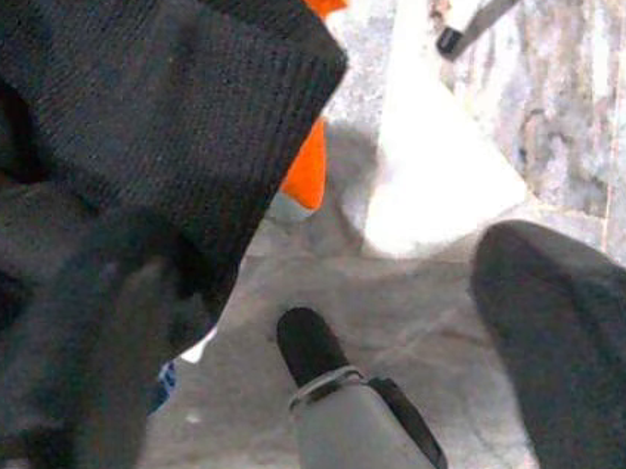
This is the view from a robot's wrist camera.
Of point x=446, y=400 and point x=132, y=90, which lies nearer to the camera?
point x=132, y=90
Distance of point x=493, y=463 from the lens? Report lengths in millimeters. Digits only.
770
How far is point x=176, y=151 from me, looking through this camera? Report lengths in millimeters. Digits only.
102
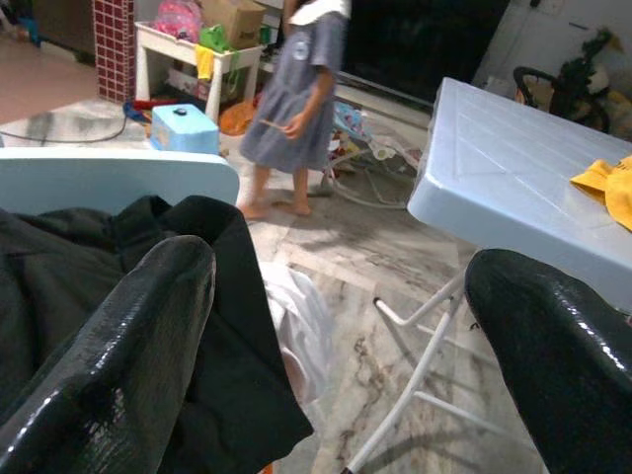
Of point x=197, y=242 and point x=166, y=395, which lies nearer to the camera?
point x=166, y=395
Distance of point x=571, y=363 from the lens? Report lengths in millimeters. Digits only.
65
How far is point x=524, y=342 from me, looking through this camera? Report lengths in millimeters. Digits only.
77
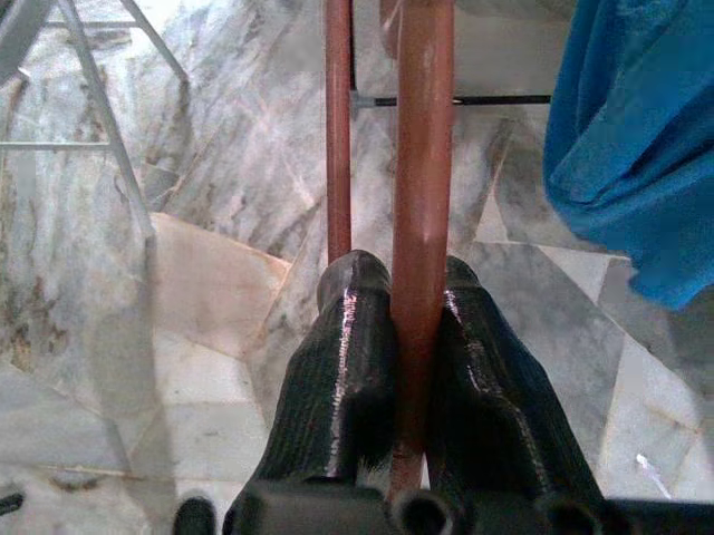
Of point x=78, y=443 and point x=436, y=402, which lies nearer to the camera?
point x=436, y=402
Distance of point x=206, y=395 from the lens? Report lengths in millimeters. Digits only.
820
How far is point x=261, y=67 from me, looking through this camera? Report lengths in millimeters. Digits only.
1101
